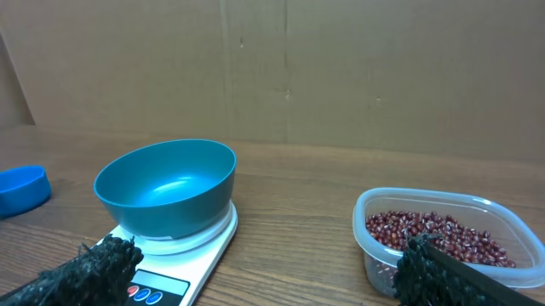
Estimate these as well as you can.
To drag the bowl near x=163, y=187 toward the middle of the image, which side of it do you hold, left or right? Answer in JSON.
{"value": "right"}

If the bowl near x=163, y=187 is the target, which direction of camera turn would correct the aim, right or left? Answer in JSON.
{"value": "left"}

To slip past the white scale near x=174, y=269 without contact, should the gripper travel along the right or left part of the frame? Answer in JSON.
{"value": "right"}

